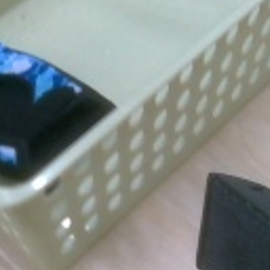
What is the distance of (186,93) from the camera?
209 mm

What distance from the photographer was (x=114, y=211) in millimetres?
220

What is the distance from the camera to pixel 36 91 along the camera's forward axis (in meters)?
0.266

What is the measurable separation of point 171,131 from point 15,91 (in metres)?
0.102

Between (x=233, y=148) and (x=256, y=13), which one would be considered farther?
(x=233, y=148)

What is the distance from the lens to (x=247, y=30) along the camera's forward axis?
221mm

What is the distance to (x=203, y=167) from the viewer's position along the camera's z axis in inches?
9.98

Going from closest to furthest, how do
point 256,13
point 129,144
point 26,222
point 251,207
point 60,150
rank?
point 251,207, point 26,222, point 129,144, point 256,13, point 60,150

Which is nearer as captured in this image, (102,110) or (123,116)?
(123,116)

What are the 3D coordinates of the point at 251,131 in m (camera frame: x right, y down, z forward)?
(0.060, -0.001, 0.268)

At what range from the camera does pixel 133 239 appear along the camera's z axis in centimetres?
22.8

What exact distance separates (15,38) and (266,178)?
198mm

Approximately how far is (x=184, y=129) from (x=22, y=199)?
10.3cm

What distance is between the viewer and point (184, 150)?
0.244 metres

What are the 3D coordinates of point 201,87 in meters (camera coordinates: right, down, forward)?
(0.028, -0.021, 0.218)

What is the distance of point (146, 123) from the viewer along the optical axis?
194mm

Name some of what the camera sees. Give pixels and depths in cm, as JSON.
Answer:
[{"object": "basket", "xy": [72, 203], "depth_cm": 18.2}]

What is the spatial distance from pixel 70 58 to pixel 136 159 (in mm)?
135
